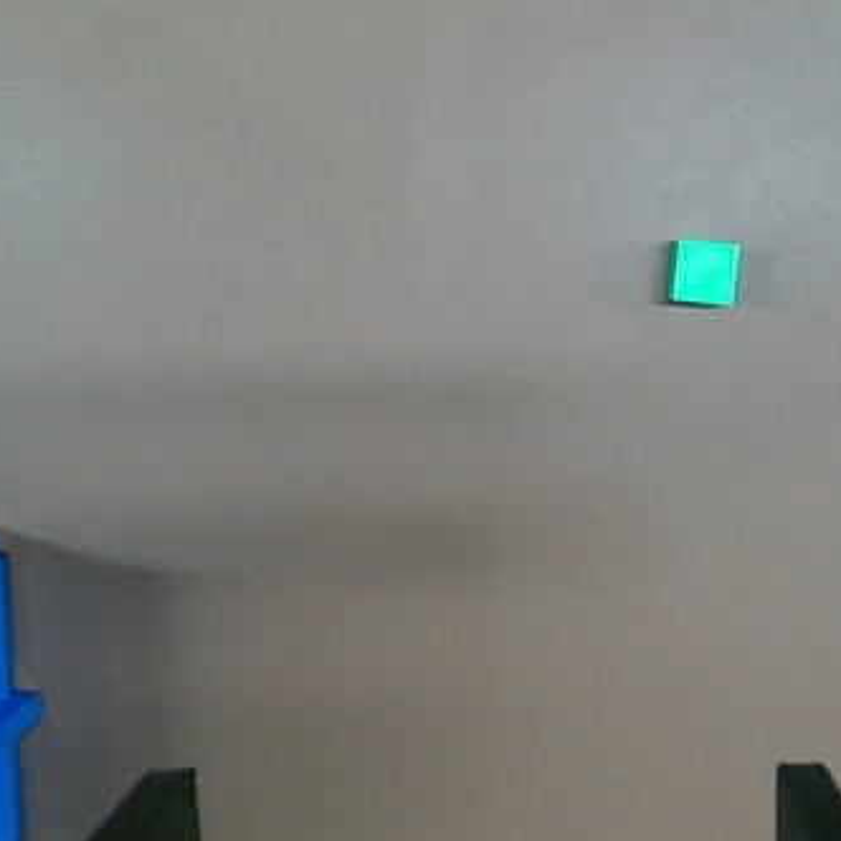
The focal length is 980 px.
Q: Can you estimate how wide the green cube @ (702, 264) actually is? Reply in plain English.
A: 3.6 centimetres or so.
